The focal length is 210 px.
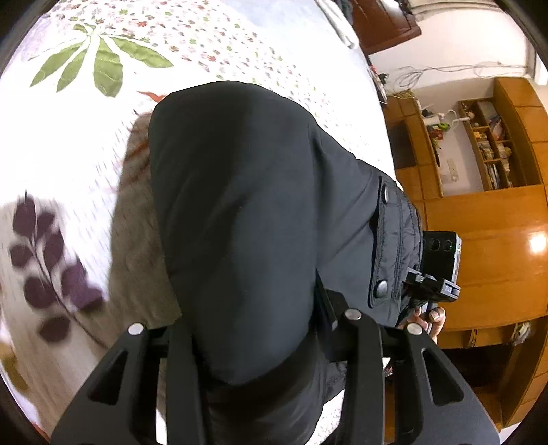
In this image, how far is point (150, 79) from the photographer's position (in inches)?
4.59

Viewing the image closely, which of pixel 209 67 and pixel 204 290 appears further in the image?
pixel 209 67

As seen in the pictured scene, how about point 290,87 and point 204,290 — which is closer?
point 204,290

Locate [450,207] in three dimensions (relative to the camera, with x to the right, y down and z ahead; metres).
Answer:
(1.493, -0.156, 1.332)

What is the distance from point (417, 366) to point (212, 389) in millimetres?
87

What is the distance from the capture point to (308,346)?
90 mm

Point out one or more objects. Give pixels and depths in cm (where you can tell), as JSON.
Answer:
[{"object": "black pants", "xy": [246, 212], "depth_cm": 8.1}, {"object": "bed", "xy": [68, 144]}]

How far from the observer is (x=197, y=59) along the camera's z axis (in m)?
0.152

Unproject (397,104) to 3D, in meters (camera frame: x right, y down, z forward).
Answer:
(1.285, -1.284, 1.685)

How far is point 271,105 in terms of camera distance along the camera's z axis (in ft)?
0.314

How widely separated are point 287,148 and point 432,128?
2.811m

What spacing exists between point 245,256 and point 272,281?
0.052 feet

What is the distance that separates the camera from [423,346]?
0.180ft

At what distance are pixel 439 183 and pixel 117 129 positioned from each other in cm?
205.5

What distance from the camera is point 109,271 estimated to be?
0.094m

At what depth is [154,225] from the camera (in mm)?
123

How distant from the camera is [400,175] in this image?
5.488 feet

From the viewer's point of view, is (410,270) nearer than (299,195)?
No
